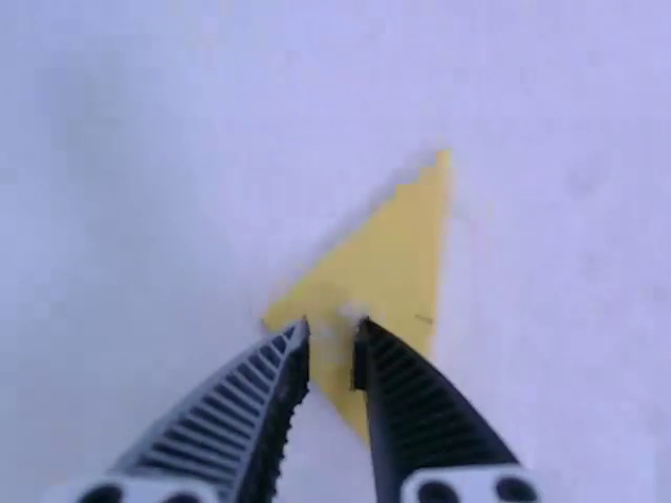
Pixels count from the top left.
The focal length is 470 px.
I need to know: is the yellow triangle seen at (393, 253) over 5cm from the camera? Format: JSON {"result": true}
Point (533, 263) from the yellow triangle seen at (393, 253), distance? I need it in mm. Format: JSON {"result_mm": 34}
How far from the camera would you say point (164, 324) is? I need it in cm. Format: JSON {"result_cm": 14.4}
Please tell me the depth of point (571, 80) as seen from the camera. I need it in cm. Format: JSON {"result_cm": 10.9}
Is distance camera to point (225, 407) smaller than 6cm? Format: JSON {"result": false}
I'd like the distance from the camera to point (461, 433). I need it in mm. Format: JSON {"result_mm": 89}
